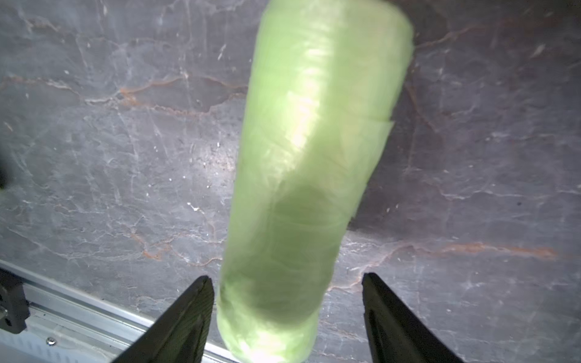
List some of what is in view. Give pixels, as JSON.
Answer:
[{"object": "green roll", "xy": [307, 157]}]

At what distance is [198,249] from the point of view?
14.2 cm

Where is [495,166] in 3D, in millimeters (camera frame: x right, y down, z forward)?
(97, -7, 99)

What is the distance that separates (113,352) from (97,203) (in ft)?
0.534

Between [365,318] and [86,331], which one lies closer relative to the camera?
[365,318]

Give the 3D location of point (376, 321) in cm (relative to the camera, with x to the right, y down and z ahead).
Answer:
(3.2, 4.9, 8.0)

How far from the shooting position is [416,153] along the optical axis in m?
0.101

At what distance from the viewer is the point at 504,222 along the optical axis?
109 mm

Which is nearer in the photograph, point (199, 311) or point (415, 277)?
point (199, 311)

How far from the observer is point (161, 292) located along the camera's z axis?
6.41 inches

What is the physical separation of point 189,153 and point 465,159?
0.470 ft

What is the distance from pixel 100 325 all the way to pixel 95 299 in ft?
0.109

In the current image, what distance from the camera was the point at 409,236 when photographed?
0.387ft

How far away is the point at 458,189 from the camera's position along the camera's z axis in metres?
0.105

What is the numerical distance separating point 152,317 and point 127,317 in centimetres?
2.8

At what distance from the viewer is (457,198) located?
0.107 m

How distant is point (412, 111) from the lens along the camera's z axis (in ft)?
0.311

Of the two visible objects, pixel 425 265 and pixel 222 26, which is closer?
pixel 222 26
